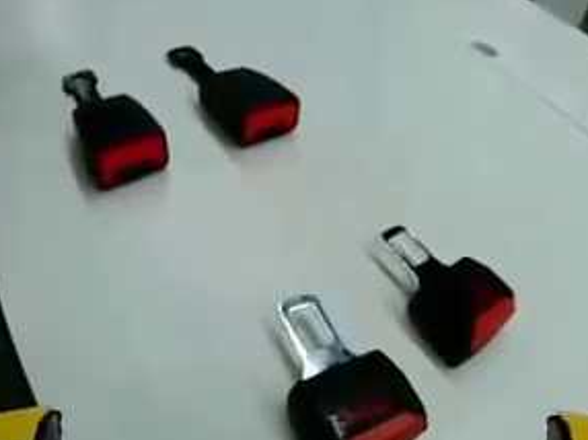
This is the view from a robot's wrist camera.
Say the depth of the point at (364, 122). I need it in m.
Roughly 0.358 m
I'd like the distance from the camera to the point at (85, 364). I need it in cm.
Roughly 18.4 cm
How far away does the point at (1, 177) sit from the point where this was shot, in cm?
Roughly 24.9 cm
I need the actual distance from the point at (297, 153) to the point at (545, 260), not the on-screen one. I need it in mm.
Roughly 204 mm
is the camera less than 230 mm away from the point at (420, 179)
Nope
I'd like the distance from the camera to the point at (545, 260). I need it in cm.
Roughly 28.6 cm
